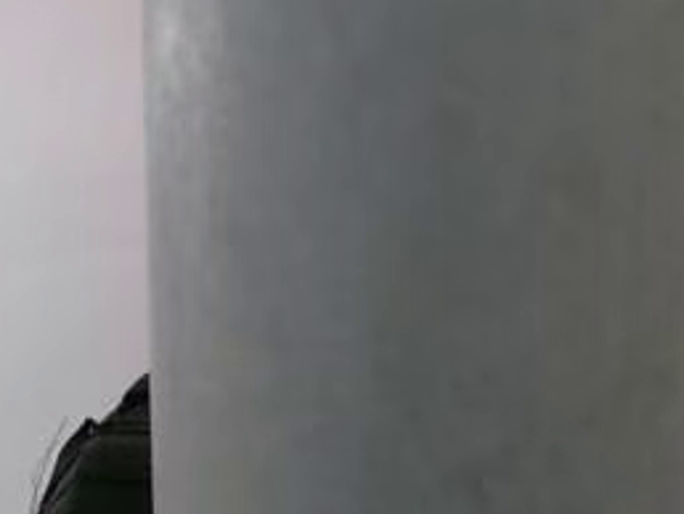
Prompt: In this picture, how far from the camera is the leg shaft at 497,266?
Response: 0.052 metres, roughly.

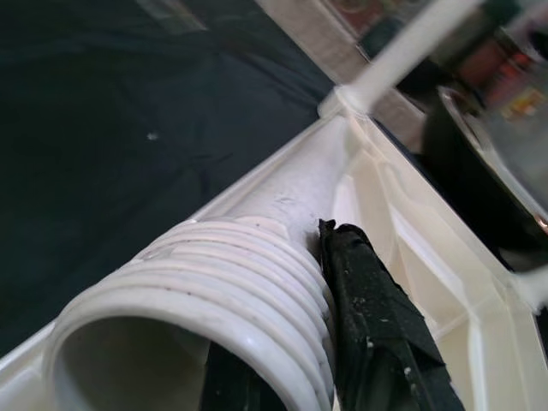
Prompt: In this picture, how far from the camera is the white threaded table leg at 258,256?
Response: 0.067 metres, roughly.

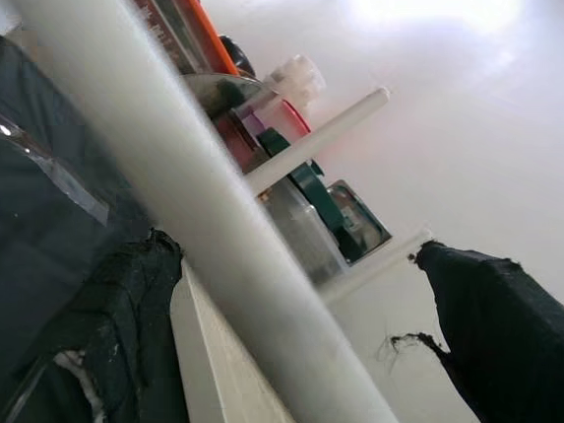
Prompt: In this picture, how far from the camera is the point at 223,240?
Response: 0.094 metres, roughly.

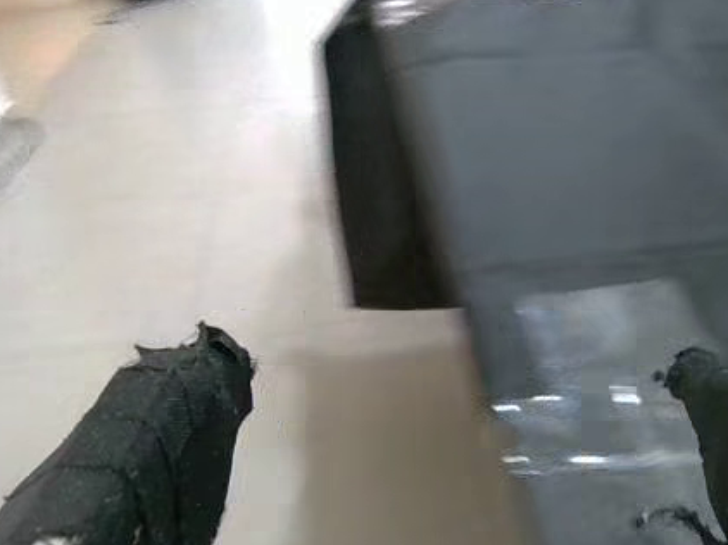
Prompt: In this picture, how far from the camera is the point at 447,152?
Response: 0.334 metres, roughly.

